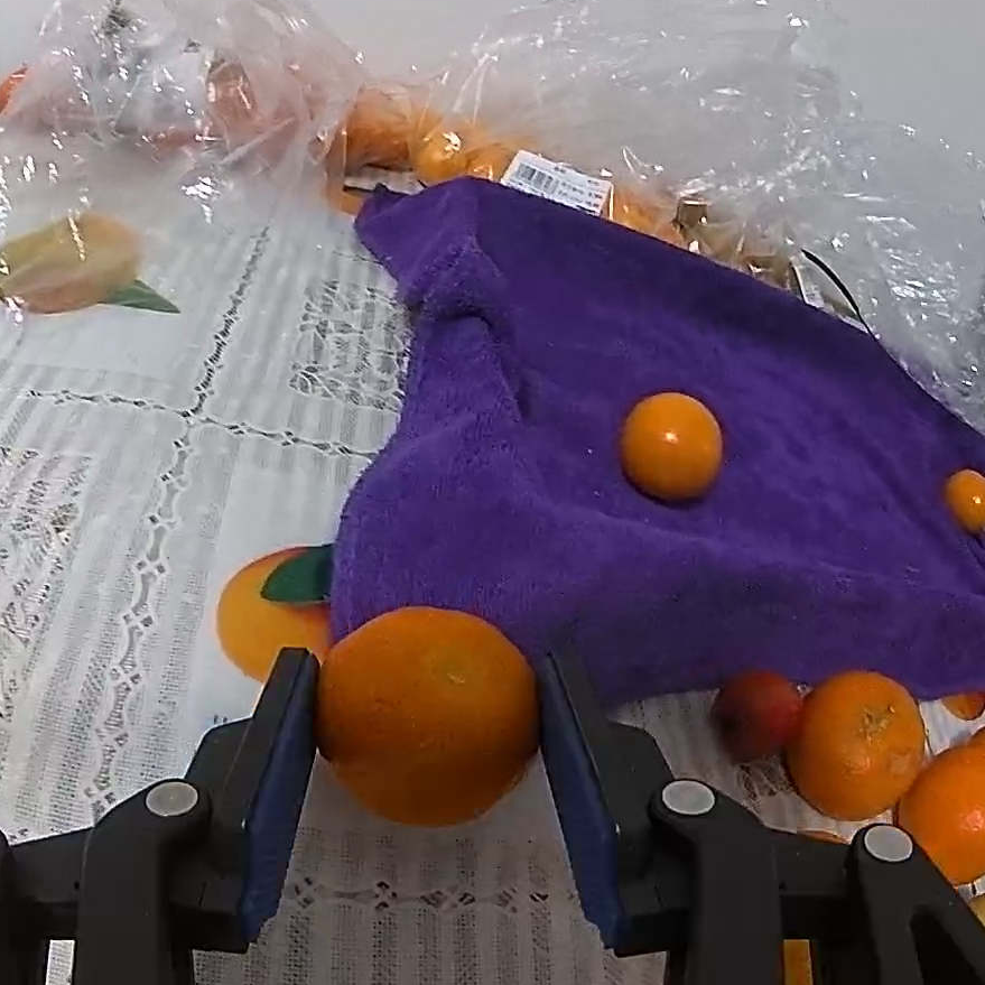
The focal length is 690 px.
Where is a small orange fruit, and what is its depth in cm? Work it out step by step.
Position in the image: (671, 445)
Opposite edges: (671, 392), (671, 502)
Apparent span = 502 - 392 = 110 px
Physical span ≈ 3.4 cm
Distance = focal length · physical span / apparent span = 690 · 3.4 / 110 = 21.3 cm
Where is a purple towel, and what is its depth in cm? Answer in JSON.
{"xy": [621, 323], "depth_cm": 30.1}
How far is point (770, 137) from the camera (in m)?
0.369
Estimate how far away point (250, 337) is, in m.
0.219
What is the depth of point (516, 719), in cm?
10.6
